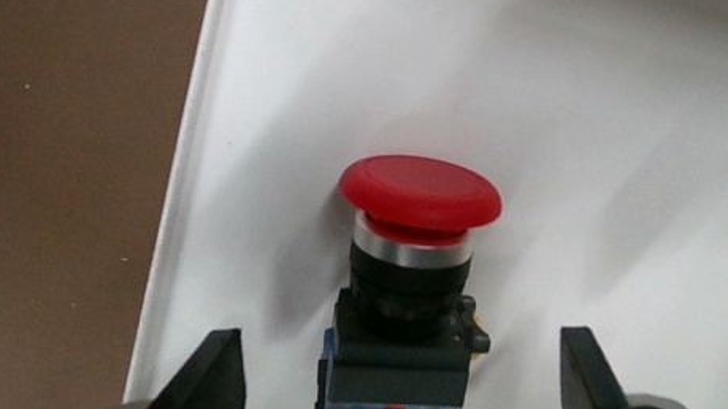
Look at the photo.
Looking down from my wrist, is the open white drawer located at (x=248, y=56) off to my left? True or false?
True.
